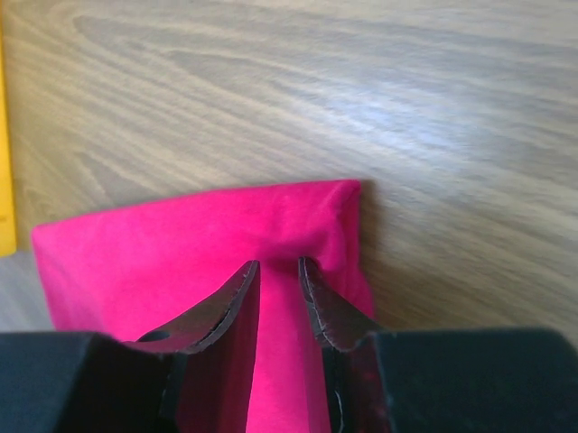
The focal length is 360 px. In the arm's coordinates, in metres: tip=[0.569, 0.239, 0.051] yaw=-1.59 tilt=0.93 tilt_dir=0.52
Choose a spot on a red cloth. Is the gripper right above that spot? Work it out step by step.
Red cloth: pixel (121, 271)
Going straight down, the gripper lands at: (287, 262)
Error right in the picture: about -0.130 m
Error up in the picture: about -0.021 m
Picture right, in the arm's axes = (cos(yaw), sin(yaw)) = (cos(-1.59), sin(-1.59)) = (-0.019, -1.000)
Picture up, in the arm's axes = (-sin(yaw), cos(yaw)) = (1.000, -0.019)
Move = error right * picture right + error up * picture up = -0.130 * (-0.019, -1.000) + (-0.021) * (1.000, -0.019) = (-0.019, 0.130) m
New position = tip + move = (0.569, 0.239) + (-0.019, 0.130) = (0.550, 0.369) m
Distance to move = sqrt((-0.019)^2 + 0.130^2) = 0.131 m
Lined up (within 0.02 m)? 0.131 >= 0.02, so no
